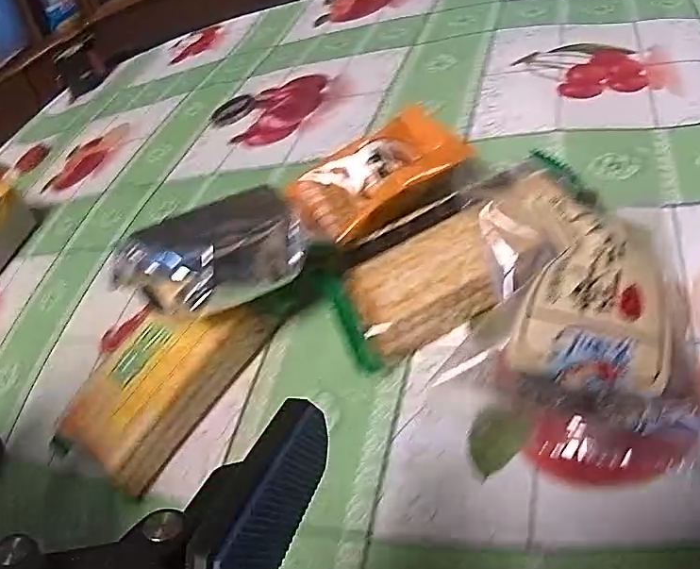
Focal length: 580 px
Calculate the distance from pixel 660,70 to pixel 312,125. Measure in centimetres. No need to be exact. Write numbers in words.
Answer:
Twenty-one centimetres
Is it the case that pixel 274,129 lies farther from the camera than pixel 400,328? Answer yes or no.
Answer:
Yes
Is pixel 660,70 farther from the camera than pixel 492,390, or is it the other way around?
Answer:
Pixel 660,70
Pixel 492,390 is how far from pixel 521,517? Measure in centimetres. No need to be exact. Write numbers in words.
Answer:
Four centimetres
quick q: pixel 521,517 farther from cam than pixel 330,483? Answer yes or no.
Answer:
No
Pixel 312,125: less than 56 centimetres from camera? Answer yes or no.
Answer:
Yes
